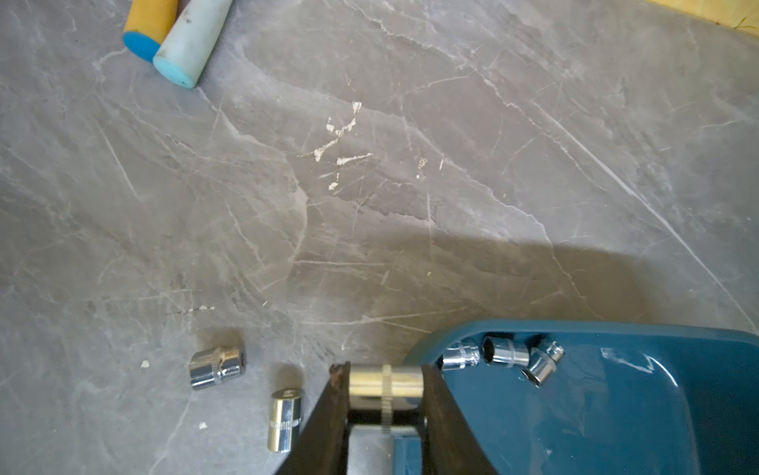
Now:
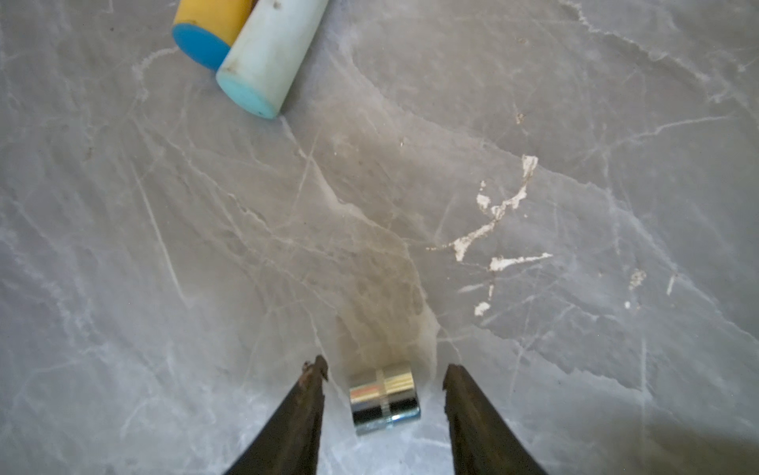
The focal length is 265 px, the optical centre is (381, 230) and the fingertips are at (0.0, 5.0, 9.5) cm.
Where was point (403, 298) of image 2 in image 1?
[284, 184]
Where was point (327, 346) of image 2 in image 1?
[236, 215]
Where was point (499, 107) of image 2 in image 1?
[337, 76]
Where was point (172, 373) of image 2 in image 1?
[132, 241]
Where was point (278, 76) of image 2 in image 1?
[192, 59]
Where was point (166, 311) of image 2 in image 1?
[125, 205]
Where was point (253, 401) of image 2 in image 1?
[190, 252]
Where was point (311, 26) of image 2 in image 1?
[213, 33]
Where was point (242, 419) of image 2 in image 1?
[183, 263]
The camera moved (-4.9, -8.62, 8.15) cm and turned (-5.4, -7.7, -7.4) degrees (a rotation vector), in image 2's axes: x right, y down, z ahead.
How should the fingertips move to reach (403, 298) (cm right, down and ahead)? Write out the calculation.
Same point in image 1: (284, 184)
Lens distortion: small
Corrected for the turn = (284, 184) rotated by (5.4, 7.7, 7.4) degrees = (329, 150)
Shift in y = 150 − 298 = -148 px
Pixels from centre = 150 − 230 = -80 px
Depth = (focal length × move down − pixels from centre × move ahead) / shift = (265 × (-8.62) − (-80) × 8.15) / (-148) = (-2284.3 − (-652)) / (-148) = -1632.3 / (-148) = 11.0 cm
Right of the camera ≈ 0.9 cm
Down from the camera ≈ 2.6 cm
Offset = (right, down, depth) − fingertips = (0.9, 2.6, 11.0) − (0.0, 5.0, 9.5) = (0.9, -2.4, 1.5) cm
Would closing now pinch that exact spot? no
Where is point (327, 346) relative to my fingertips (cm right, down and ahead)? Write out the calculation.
Same point in image 1: (236, 215)
Lens distortion: small
Corrected for the turn = (236, 215) rotated by (5.4, 7.7, 7.4) degrees = (282, 176)
Shift in y = 176 − 346 = -170 px
Pixels from centre = 176 − 230 = -54 px
Depth = (focal length × move down − pixels from centre × move ahead) / shift = (265 × (-8.62) − (-54) × 8.15) / (-170) = (-2284.3 − (-440.1)) / (-170) = -1844.2 / (-170) = 10.8 cm
Right of the camera ≈ -2.2 cm
Down from the camera ≈ 4.4 cm
Offset = (right, down, depth) − fingertips = (-2.2, 4.4, 10.8) − (0.0, 5.0, 9.5) = (-2.2, -0.6, 1.3) cm
Would closing now pinch that exact spot? maybe
